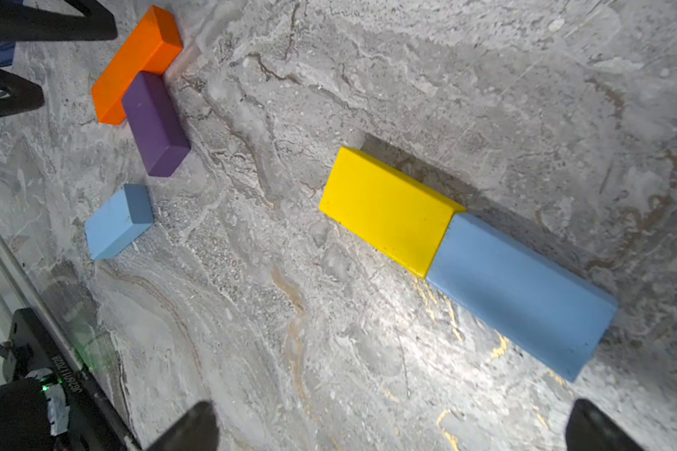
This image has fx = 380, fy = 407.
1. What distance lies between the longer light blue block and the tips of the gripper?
about 2.4 in
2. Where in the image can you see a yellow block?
(387, 210)
